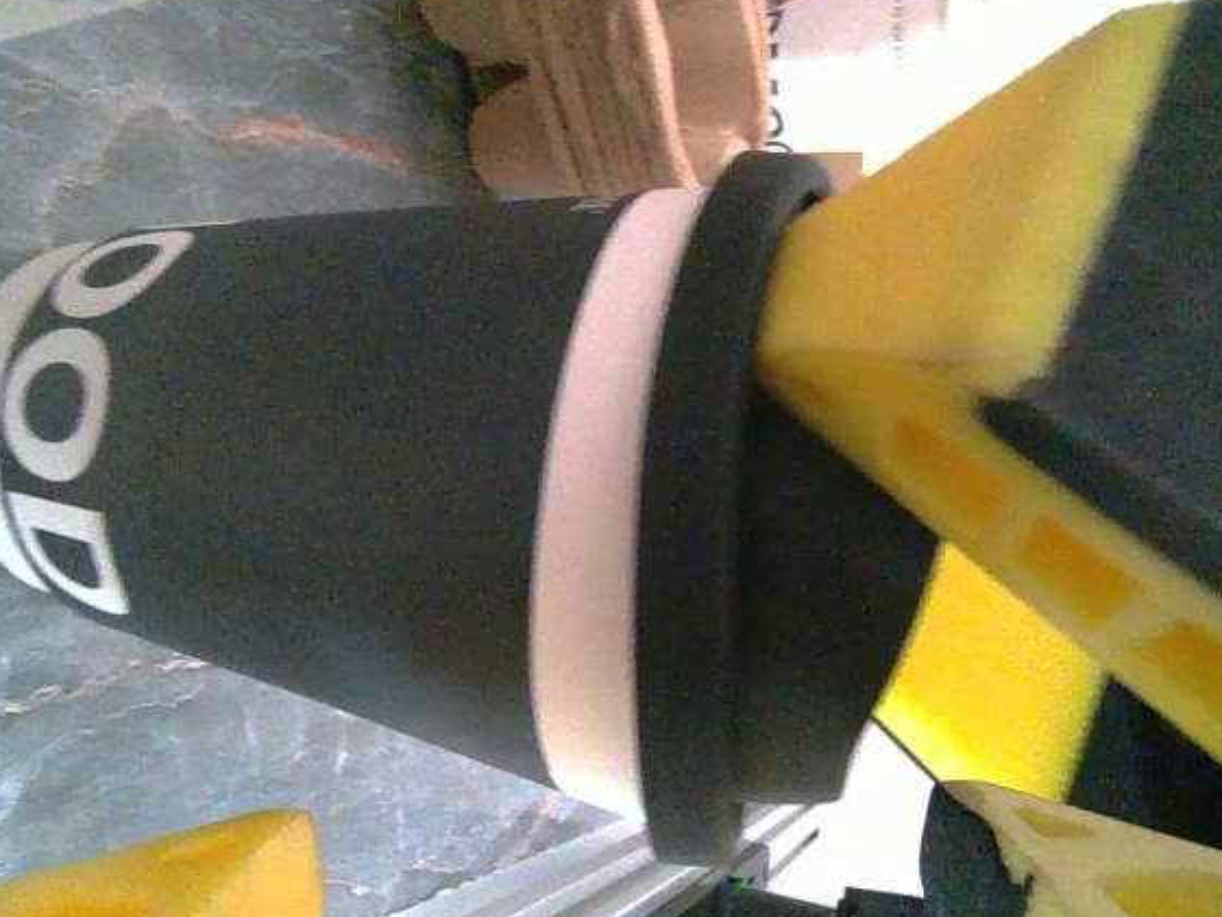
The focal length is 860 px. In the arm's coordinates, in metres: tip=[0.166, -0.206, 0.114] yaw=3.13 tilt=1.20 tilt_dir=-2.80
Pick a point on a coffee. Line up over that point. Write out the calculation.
Coffee: at (338, 488)
Where the gripper would land: (13, 705)
Gap right in the image ≈ -0.014 m (as if seen from straight overhead; perspective puts the point's pixel right of the landing spot)
Gap up in the image ≈ 0.038 m
Image right, in the arm's axes = (cos(yaw), sin(yaw)) = (cos(3.13), sin(3.13)) = (-1.000, 0.012)
Image up, in the arm's axes = (-sin(yaw), cos(yaw)) = (-0.012, -1.000)
Move = gap right * image right + gap up * image up = -0.014 * (-1.000, 0.012) + 0.038 * (-0.012, -1.000) = (0.014, -0.038) m
Goal = tip + move = (0.166, -0.206) + (0.014, -0.038) = (0.180, -0.244) m
Distance to move = sqrt(0.014^2 + (-0.038)^2) = 0.040 m
Lined up already (within 0.02 m)? 0.040 >= 0.02, so no
